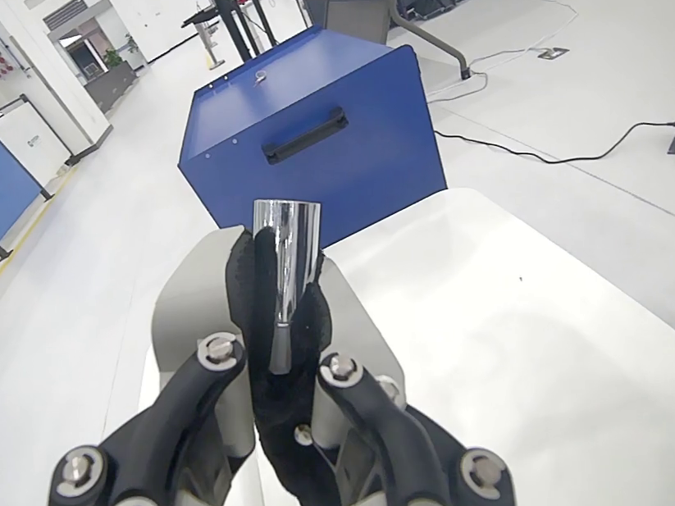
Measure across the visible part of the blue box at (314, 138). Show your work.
Real span ≈ 40.0 cm
Edge pixels: (198, 196), (421, 86)
Span in the image = √((421 - 198)² + (196 - 86)²) = 249 px
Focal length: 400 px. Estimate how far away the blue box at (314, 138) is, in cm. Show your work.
Depth = focal length · real span / span in the image = 400 · 40.0 / 249 = 64.3 cm
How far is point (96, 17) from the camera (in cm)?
642.8
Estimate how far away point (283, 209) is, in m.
0.107
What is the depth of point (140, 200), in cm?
327.8
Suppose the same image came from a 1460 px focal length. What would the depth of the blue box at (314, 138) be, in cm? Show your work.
Depth = focal length · real span / span in the image = 1460 · 40.0 / 249 = 234.5 cm
